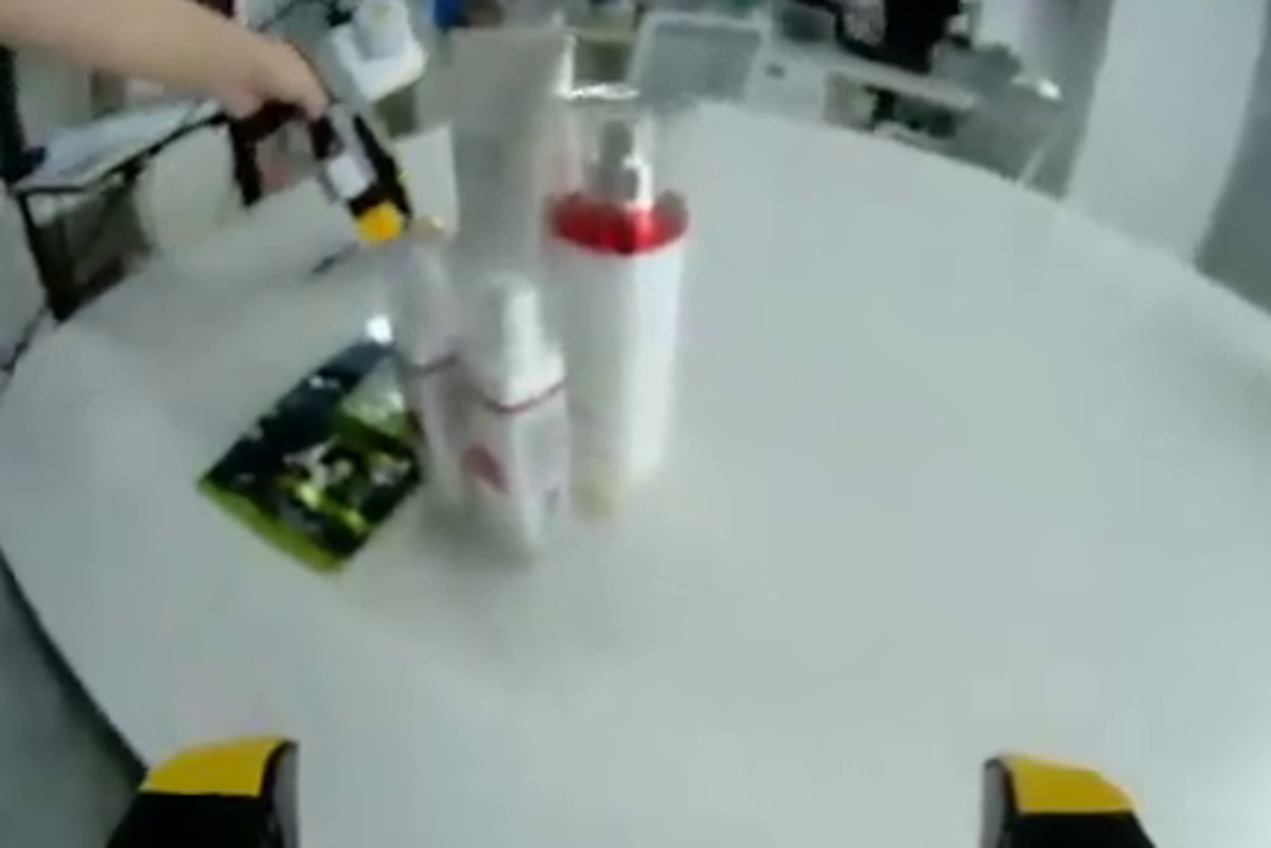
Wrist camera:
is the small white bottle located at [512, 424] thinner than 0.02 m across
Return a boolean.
false
